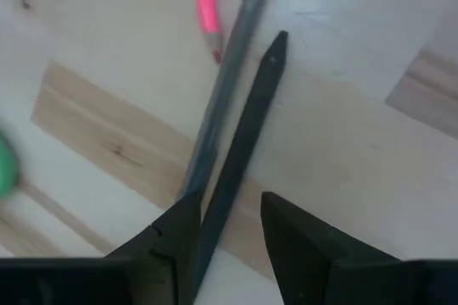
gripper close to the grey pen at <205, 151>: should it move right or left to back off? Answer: right
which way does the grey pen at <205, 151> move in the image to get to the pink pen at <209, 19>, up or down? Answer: up
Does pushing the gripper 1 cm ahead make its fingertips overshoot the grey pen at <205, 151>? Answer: no
